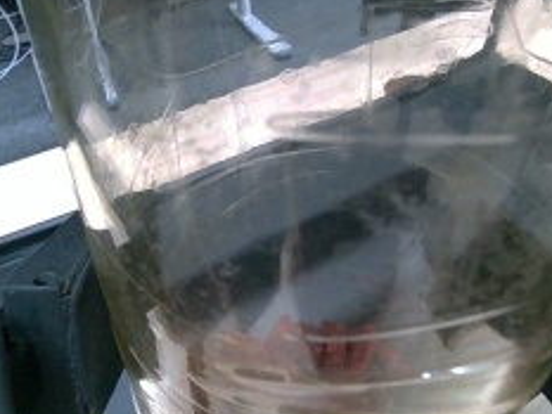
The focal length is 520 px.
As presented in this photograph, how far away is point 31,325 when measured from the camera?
71 mm

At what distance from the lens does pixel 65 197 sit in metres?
0.324

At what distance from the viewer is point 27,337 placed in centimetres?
7.1

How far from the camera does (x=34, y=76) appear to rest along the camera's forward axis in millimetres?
1957

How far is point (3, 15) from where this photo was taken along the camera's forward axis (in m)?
2.089

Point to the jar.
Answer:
(361,188)

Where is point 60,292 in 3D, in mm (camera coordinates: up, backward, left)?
(-12, -70, 29)

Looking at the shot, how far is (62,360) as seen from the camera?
0.236 feet

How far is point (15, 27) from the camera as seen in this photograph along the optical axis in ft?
7.062

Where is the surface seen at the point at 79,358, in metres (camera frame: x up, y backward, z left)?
(-0.021, -0.073, 0.028)

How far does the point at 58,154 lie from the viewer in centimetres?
35.9
